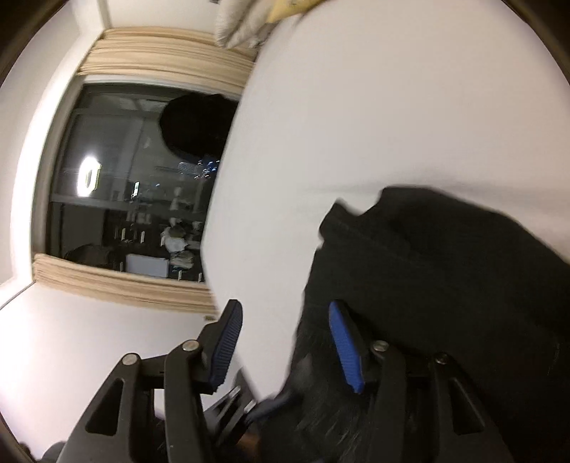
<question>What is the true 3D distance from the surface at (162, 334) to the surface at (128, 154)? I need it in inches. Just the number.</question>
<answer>72.4</answer>
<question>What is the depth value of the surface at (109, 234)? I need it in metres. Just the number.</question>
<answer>2.246</answer>
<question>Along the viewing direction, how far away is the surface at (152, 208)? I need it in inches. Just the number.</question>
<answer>80.4</answer>
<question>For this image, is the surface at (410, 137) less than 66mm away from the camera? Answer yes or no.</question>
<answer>no</answer>
